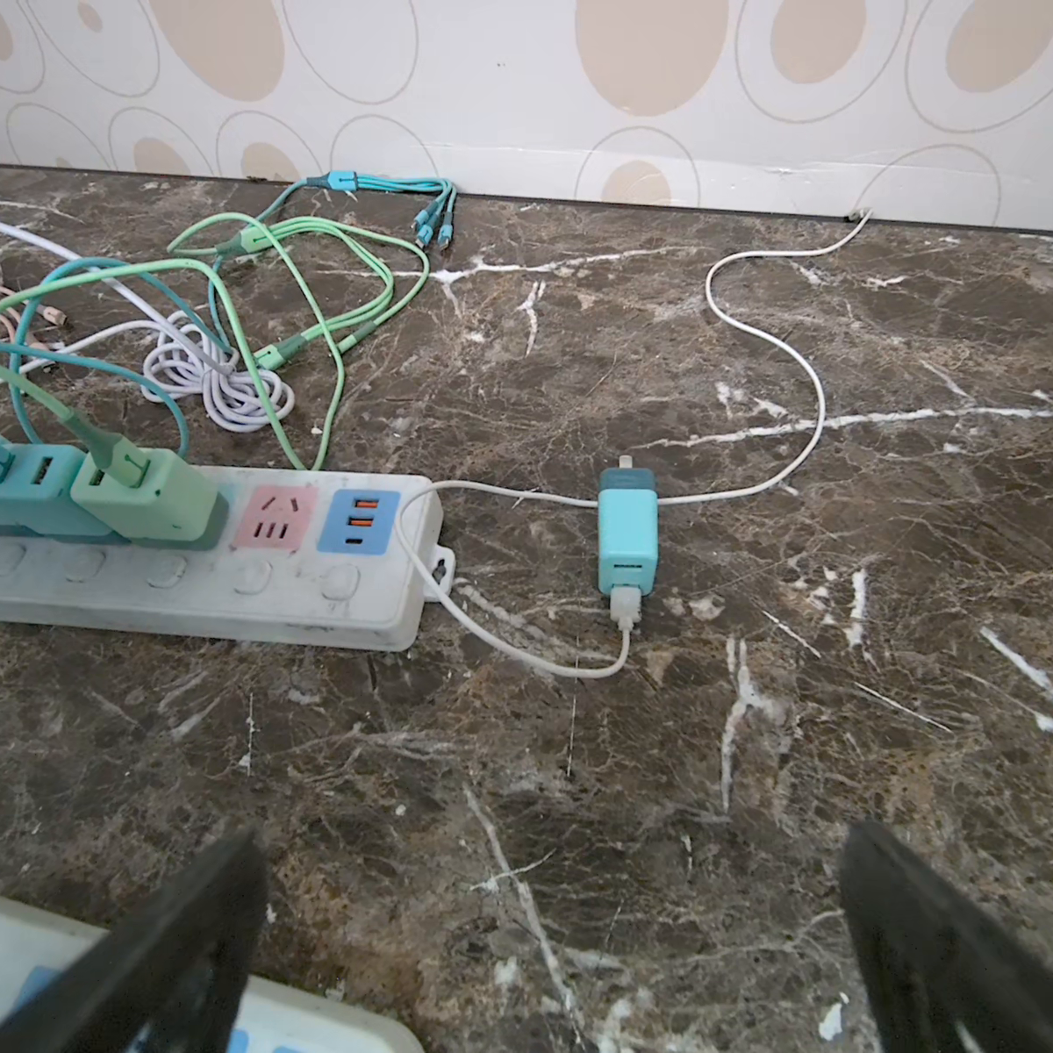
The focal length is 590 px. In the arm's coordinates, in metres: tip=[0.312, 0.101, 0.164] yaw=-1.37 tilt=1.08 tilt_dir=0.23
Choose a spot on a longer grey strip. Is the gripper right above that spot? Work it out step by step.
Longer grey strip: at (122, 583)
Spot straight below the gripper: (574, 916)
Offset right in the image ≈ -0.204 m
Offset up in the image ≈ 0.123 m
Image right, in the arm's axes = (cos(yaw), sin(yaw)) = (cos(-1.37), sin(-1.37)) = (0.199, -0.980)
Image up, in the arm's axes = (-sin(yaw), cos(yaw)) = (0.980, 0.199)
Move = offset right × image right + offset up × image up = -0.204 × (0.199, -0.980) + 0.123 × (0.980, 0.199) = (0.080, 0.224) m
Goal = tip + move = (0.312, 0.101) + (0.080, 0.224) = (0.392, 0.325) m
Distance to move = √(0.080² + 0.224²) = 0.238 m
Lined up (within 0.02 m)? 0.238 ≥ 0.02, so no
